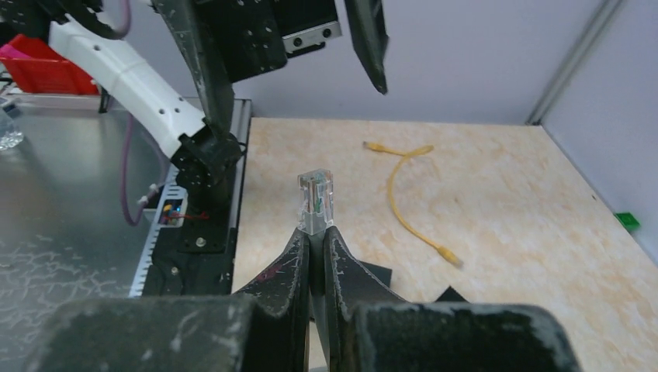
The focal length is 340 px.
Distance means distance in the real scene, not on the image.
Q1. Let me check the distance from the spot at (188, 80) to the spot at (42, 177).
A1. 326 millimetres.

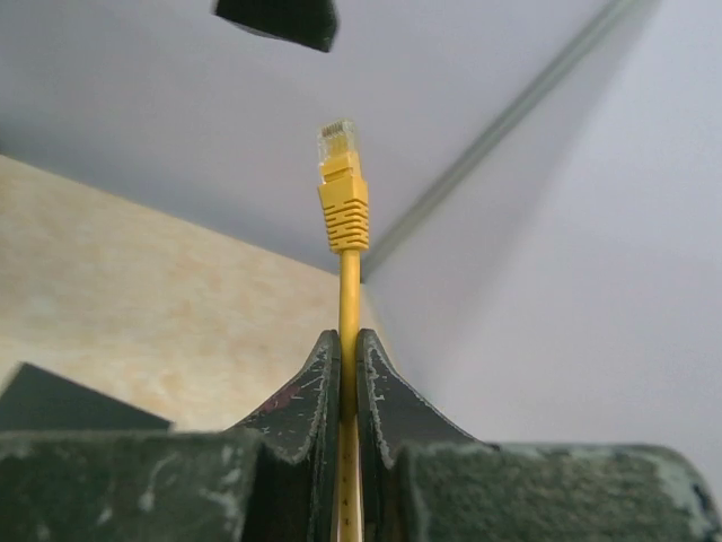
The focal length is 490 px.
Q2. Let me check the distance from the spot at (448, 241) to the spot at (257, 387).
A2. 496 millimetres.

